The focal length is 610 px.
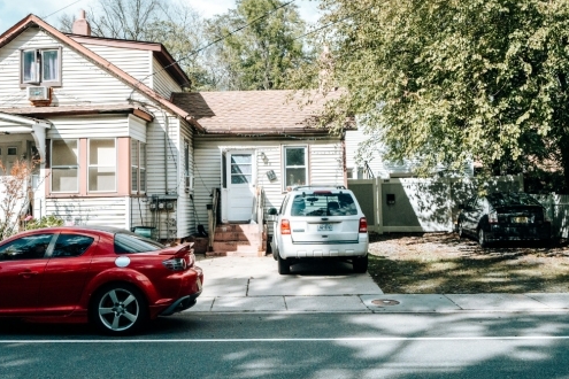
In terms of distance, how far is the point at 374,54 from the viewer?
55.2ft

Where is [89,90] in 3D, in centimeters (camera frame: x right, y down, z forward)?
(-589, -299, 1774)

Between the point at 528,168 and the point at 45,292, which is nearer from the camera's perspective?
the point at 45,292

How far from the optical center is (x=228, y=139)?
20261 millimetres

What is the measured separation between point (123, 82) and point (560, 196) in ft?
46.1

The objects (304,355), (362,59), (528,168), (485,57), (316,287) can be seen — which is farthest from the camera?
(528,168)

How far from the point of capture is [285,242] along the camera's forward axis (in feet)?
42.5

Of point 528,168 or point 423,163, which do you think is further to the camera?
point 528,168

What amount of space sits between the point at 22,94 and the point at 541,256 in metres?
15.4

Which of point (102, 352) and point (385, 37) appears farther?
point (385, 37)

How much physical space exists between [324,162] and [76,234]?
507 inches

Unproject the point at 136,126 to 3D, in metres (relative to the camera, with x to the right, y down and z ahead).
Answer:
(-4.22, -1.78, 16.91)

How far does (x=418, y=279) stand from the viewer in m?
13.0

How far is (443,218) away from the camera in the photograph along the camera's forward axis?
23876 millimetres

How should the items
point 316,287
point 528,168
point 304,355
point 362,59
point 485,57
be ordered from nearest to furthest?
1. point 304,355
2. point 316,287
3. point 485,57
4. point 362,59
5. point 528,168

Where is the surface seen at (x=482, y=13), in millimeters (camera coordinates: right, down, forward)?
(4457, -4011, 14037)

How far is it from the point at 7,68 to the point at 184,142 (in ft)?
19.3

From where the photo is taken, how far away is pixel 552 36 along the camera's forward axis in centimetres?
1349

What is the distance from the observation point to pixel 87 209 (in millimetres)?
16118

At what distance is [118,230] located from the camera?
353 inches

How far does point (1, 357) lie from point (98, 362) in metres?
1.26

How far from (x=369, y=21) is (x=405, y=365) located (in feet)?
42.6

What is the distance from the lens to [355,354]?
23.5 ft
